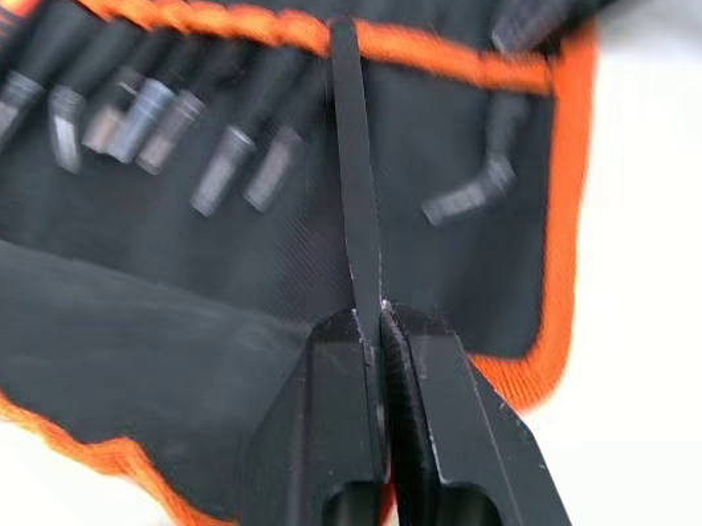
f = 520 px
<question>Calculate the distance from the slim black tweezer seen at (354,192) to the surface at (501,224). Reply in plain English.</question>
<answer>Best guess: 3.5 centimeters.</answer>
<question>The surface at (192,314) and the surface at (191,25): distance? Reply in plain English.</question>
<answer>9.1 centimeters</answer>
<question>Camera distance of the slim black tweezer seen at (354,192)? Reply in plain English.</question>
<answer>I'd say 12.2 centimeters.</answer>
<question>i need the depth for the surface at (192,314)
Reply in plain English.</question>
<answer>Maybe 11.1 centimeters.</answer>
